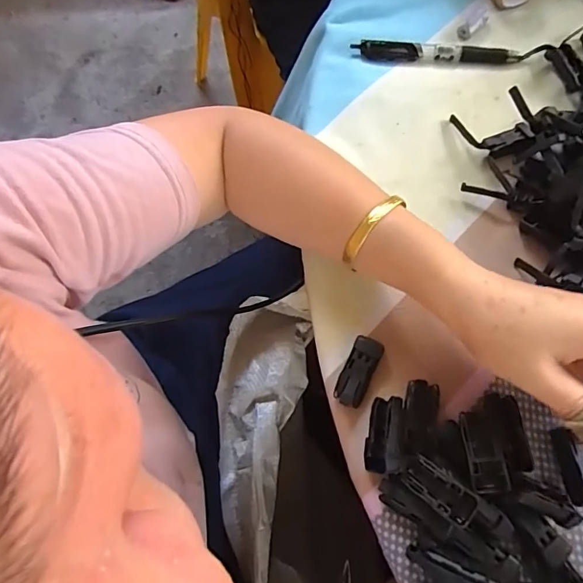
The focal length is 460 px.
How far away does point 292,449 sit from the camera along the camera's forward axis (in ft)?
2.350

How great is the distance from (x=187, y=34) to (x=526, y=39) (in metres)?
1.399

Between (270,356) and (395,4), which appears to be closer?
(395,4)

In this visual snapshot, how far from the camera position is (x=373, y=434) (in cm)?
30.0

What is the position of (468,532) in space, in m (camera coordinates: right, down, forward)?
(0.105, 0.143, 0.282)

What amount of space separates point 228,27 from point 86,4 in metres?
1.081

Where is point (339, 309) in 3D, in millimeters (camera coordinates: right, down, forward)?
(35, 13, 333)

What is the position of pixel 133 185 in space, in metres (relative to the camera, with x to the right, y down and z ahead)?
(-0.095, -0.064, 0.277)

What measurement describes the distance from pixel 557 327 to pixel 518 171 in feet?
0.511

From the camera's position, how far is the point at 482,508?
0.281m

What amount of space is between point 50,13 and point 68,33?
0.334 ft

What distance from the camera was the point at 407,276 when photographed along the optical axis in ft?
0.921

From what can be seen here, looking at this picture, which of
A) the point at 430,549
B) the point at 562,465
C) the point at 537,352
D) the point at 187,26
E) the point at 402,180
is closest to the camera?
the point at 537,352

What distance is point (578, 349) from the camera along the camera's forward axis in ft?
0.778

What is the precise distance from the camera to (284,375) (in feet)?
1.772

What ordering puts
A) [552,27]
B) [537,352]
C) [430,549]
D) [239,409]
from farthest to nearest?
1. [239,409]
2. [552,27]
3. [430,549]
4. [537,352]

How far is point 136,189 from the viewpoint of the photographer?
0.278 m

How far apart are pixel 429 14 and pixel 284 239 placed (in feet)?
0.861

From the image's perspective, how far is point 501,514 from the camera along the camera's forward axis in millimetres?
279

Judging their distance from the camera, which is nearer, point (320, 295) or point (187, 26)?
point (320, 295)

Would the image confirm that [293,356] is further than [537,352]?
Yes

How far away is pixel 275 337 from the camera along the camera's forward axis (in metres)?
0.574

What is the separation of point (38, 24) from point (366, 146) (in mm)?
1726
